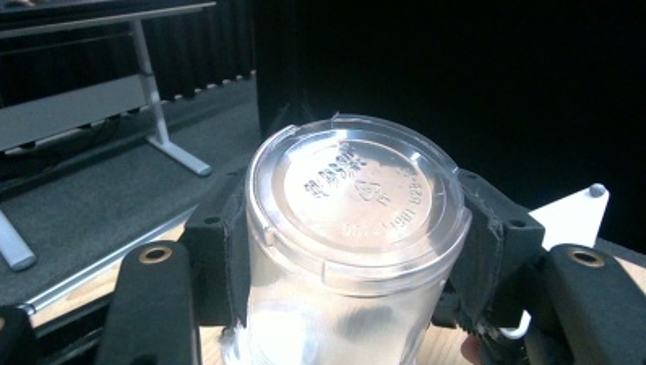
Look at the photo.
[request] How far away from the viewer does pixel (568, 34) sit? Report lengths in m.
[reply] 0.718
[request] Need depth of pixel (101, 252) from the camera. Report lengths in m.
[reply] 1.203
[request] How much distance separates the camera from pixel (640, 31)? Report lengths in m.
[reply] 0.646
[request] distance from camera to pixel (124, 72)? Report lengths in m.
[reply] 1.714
